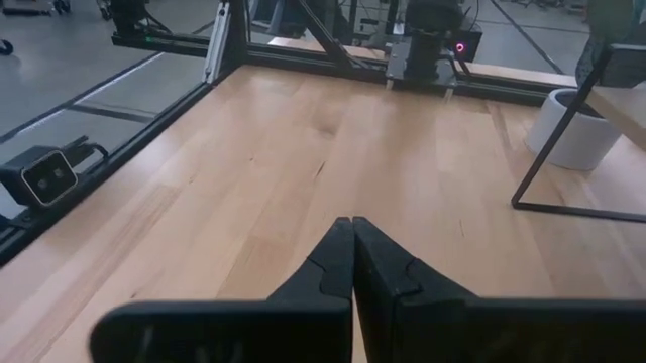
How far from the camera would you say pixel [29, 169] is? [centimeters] 29.6 cm
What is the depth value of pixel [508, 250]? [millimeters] 323 mm
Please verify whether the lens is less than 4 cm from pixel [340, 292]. no
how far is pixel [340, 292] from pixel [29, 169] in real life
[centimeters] 36.0 cm
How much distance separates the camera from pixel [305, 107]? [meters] 0.525 m
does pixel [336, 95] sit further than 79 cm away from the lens no
